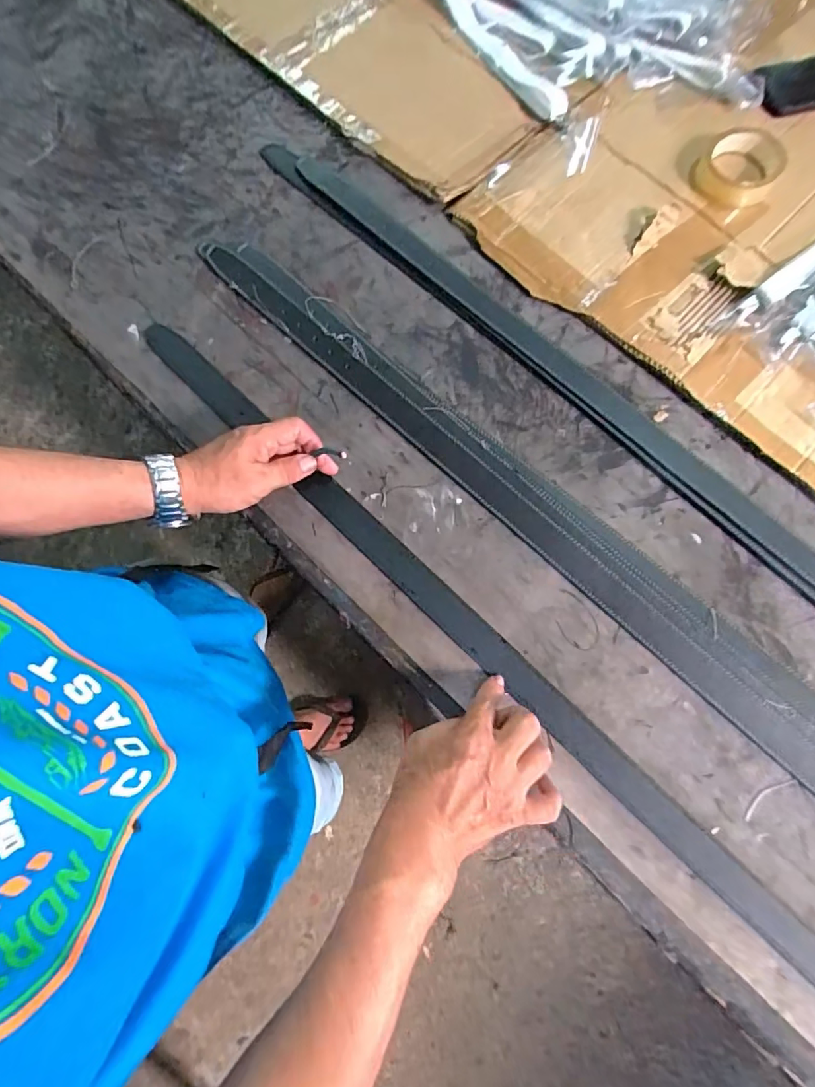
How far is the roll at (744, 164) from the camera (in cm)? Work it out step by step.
Opposite edges: (765, 131), (714, 205)
True span ≈ 10.6 cm
Apparent span = √((765 − 714)² + (205 − 131)²) = 90 px
Focal length ≈ 510 px
Distance from the camera = focal length × true span / apparent span = 510 × 10.6 / 90 = 60.1 cm
